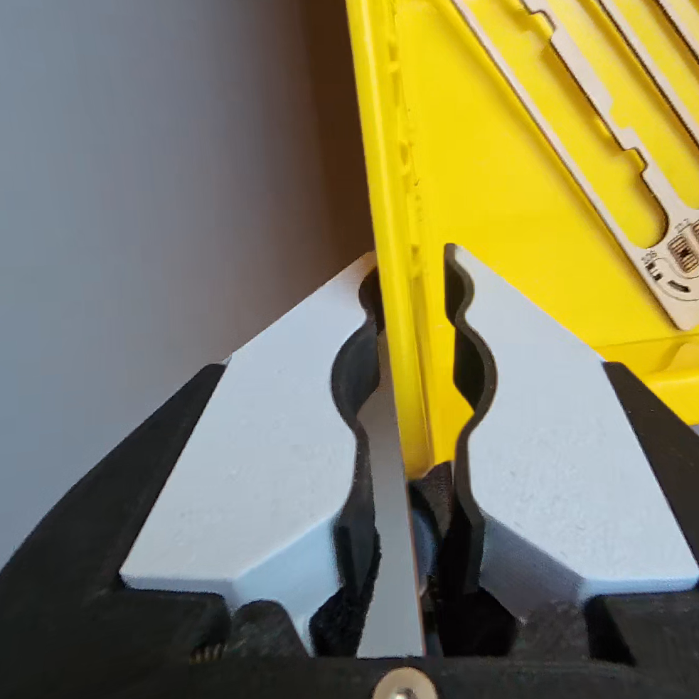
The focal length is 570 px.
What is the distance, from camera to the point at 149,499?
0.079m

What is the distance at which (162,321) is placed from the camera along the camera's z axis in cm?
22.6

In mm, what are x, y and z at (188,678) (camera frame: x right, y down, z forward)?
(-14, 30, 57)

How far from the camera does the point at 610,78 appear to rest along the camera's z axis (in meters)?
0.185

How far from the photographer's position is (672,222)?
187 mm

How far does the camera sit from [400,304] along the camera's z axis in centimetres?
11.6

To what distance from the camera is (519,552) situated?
0.067 metres

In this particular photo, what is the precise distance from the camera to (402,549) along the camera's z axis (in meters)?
0.225

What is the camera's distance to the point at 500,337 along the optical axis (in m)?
0.099

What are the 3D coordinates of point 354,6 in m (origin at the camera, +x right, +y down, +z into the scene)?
(0.002, -0.067, 0.108)

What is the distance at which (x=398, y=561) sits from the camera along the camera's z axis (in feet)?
0.741
